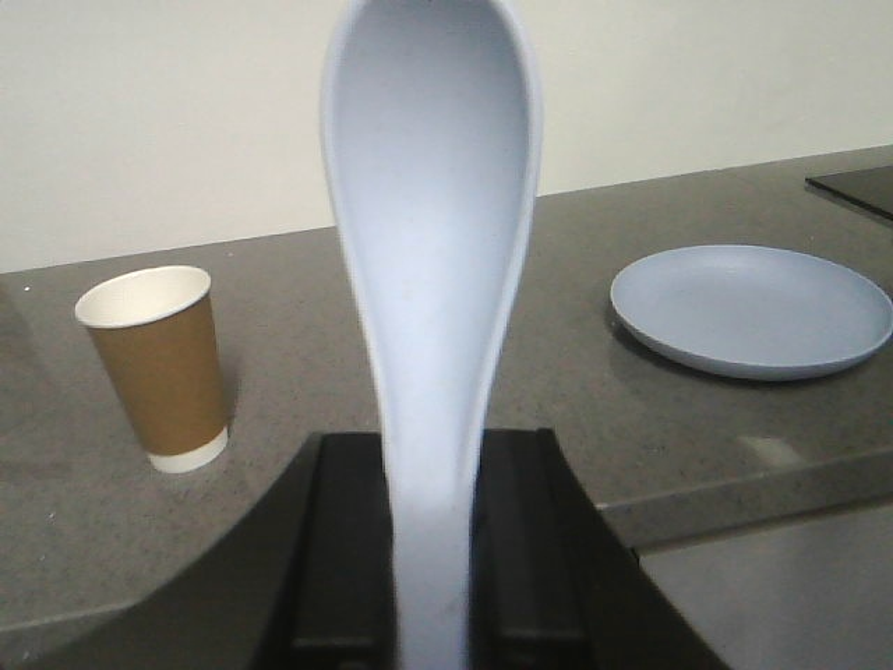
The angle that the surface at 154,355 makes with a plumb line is 7 degrees.
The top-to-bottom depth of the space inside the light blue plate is 2.0 cm.
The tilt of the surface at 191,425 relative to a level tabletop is 87 degrees.
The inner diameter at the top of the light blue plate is 21.5 cm.
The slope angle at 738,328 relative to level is 6 degrees.
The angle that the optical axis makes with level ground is 30 degrees.
